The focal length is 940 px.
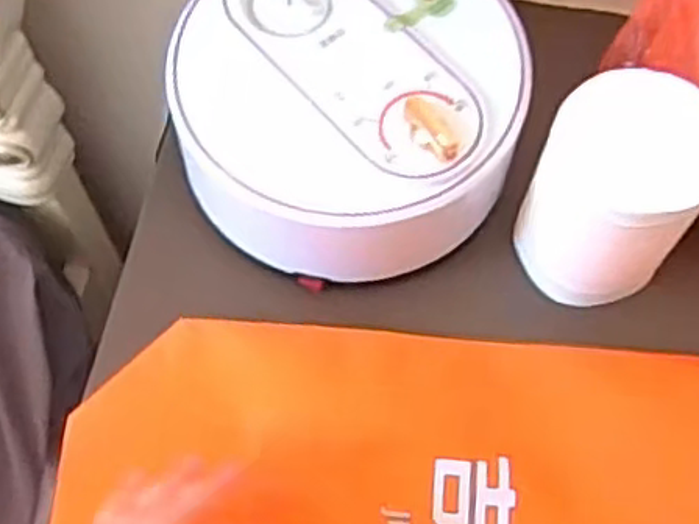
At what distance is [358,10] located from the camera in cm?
53.2

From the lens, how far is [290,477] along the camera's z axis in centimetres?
50.8

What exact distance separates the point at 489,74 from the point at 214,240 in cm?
18.7

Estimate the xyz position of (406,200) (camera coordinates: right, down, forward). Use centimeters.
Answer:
(2.9, -3.2, 49.2)

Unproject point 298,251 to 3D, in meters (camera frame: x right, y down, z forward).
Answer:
(-0.030, -0.006, 0.548)

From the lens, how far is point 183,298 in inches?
22.01

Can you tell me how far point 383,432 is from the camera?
0.520 meters

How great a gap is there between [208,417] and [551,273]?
0.207m

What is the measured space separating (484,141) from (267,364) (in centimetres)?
17.0

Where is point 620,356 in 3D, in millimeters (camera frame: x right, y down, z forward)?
(149, 52, 527)

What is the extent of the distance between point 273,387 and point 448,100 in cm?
18.3

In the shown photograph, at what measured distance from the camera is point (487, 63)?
1.704 ft

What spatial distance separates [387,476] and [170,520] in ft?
0.415

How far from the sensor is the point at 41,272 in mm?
812

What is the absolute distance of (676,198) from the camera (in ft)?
1.571

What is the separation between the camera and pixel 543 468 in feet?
1.685

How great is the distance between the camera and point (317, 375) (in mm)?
525
